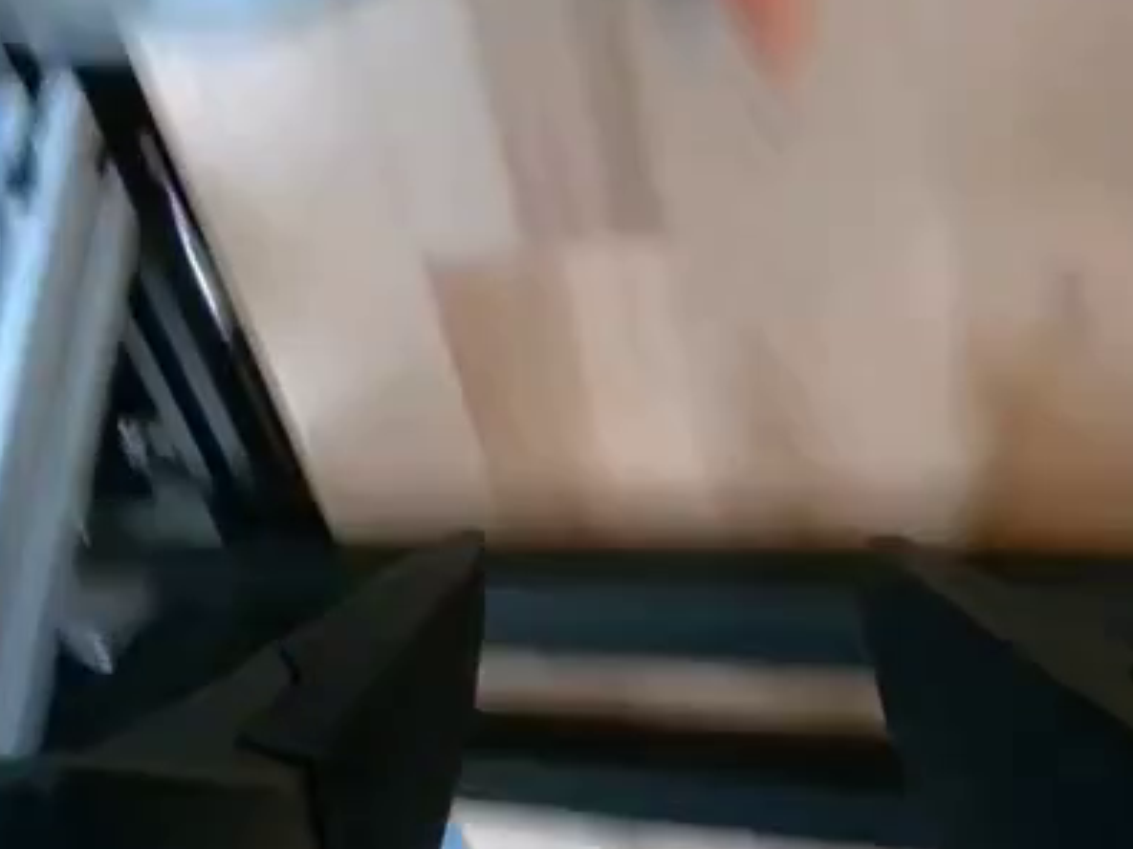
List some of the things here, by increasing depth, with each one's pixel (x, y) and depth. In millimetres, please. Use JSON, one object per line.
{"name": "black metal bar", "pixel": [787, 784], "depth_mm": 180}
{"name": "black metal bar", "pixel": [182, 305], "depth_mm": 181}

